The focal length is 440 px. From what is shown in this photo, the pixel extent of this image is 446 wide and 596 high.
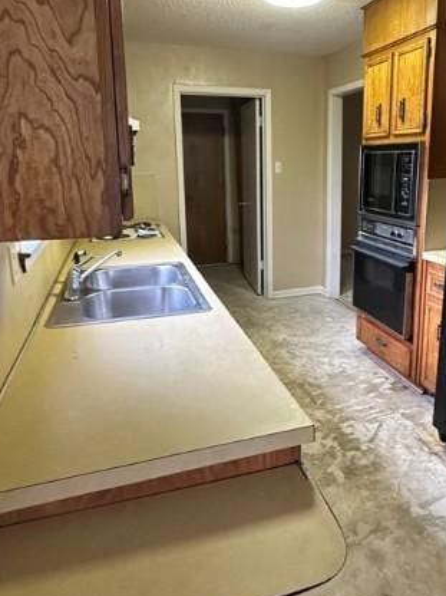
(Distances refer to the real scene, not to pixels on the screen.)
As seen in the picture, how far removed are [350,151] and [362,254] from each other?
9.29 feet

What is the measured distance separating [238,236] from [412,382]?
11.8 ft

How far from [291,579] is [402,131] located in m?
2.45

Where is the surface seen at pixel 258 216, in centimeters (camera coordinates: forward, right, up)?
(451, 40, 89)

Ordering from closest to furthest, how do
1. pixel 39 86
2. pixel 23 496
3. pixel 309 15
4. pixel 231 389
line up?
1. pixel 39 86
2. pixel 23 496
3. pixel 231 389
4. pixel 309 15

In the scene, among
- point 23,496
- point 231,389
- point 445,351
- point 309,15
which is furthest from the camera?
point 309,15

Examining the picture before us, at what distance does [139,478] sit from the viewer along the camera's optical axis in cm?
95

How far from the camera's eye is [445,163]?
2.31 m

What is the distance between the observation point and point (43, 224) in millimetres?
754

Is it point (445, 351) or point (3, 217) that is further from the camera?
point (445, 351)

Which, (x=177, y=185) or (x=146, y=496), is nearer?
(x=146, y=496)

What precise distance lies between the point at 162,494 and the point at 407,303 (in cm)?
206

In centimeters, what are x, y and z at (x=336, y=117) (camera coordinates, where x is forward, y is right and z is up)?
(407, 114, 182)

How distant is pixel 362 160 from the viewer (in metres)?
2.91

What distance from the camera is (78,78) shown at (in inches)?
26.8

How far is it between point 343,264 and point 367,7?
10.7ft

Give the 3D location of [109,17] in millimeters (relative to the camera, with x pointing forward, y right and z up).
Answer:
(668, -176, 445)

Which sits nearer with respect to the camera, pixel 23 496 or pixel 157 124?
pixel 23 496

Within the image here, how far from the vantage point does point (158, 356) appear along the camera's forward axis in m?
1.37

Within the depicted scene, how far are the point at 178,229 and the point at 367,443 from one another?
8.80 feet

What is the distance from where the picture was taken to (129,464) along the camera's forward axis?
0.94m

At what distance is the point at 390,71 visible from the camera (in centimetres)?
249

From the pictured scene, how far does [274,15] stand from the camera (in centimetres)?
283
